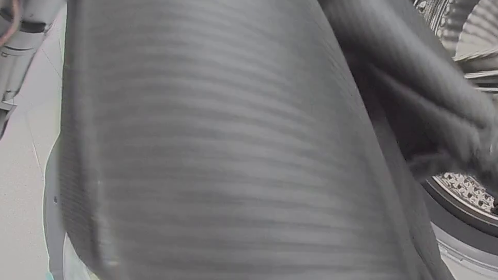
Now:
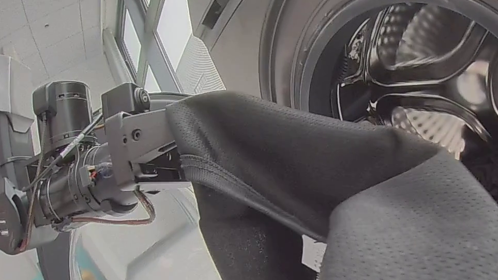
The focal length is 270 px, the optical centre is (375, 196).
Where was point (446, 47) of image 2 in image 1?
out of view
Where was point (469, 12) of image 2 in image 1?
out of view
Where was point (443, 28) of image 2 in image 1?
out of view
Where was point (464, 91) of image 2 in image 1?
out of view
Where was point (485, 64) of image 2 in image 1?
out of view
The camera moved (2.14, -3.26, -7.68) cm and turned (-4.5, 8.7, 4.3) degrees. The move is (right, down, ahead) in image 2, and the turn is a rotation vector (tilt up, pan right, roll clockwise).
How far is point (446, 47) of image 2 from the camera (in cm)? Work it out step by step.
Match in image 1: out of view, so can't triangulate
Depth ≈ 45.2 cm
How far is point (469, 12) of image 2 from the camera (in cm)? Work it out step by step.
Match in image 1: out of view, so can't triangulate
Depth ≈ 17.5 cm
